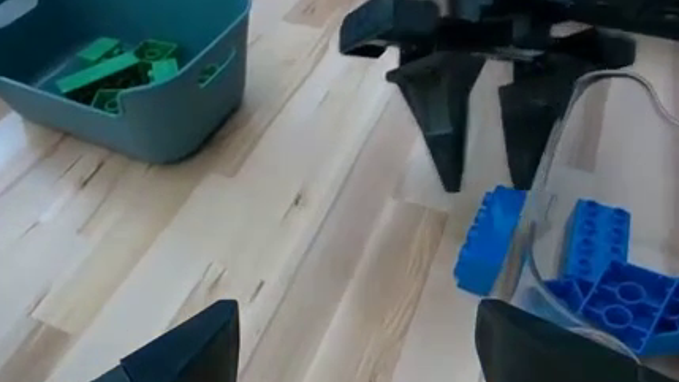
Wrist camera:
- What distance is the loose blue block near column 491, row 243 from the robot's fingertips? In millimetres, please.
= 215
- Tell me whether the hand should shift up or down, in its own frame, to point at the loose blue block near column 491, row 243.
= down
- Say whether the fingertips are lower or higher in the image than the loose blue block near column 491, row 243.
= lower
